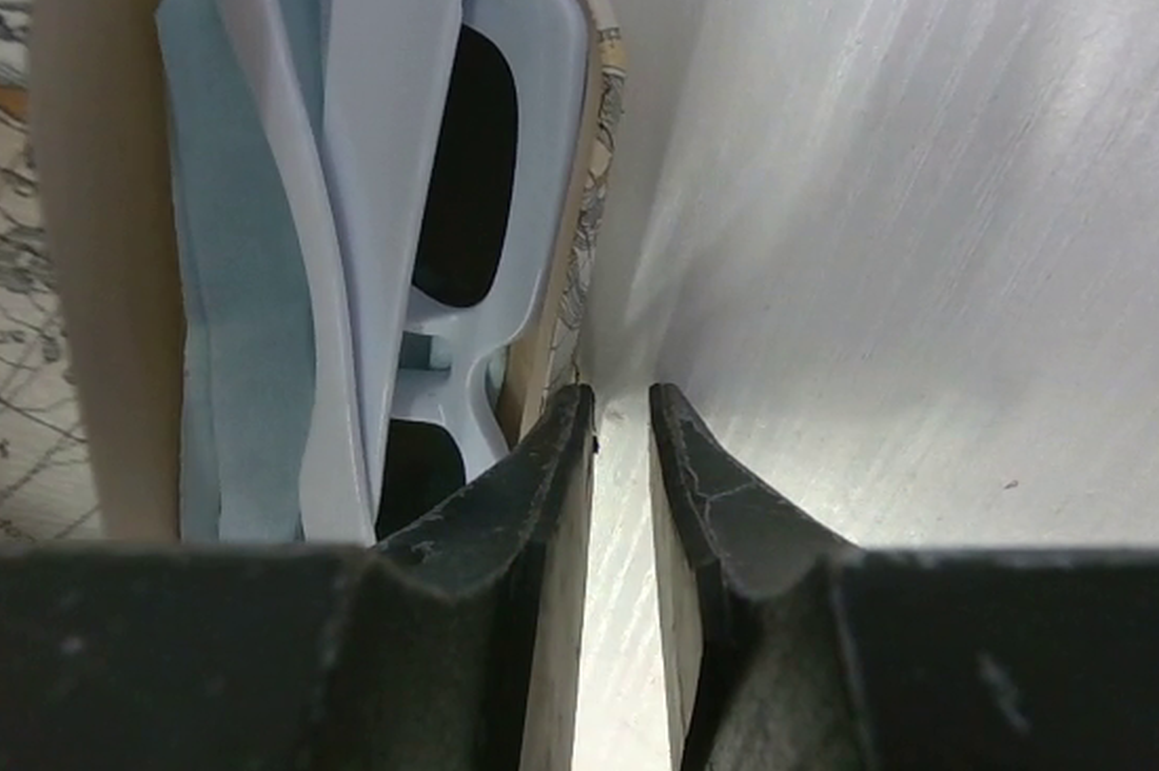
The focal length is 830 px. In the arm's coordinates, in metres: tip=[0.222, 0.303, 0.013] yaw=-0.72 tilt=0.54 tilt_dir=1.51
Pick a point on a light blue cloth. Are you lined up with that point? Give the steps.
Light blue cloth: pixel (243, 277)
Going straight down, the gripper lands at: (628, 387)
Offset right in the picture ≈ -0.039 m
Offset up in the picture ≈ 0.037 m
Picture right, in the arm's axes = (cos(yaw), sin(yaw)) = (cos(-0.72), sin(-0.72)) = (0.752, -0.659)
Picture up, in the arm's axes = (-sin(yaw), cos(yaw)) = (0.659, 0.752)
Move = offset right × picture right + offset up × picture up = -0.039 × (0.752, -0.659) + 0.037 × (0.659, 0.752) = (-0.005, 0.054) m
Goal = tip + move = (0.222, 0.303) + (-0.005, 0.054) = (0.217, 0.357) m
Distance to move = √((-0.005)² + 0.054²) = 0.054 m
Lined up (within 0.02 m)? 0.054 ≥ 0.02, so no
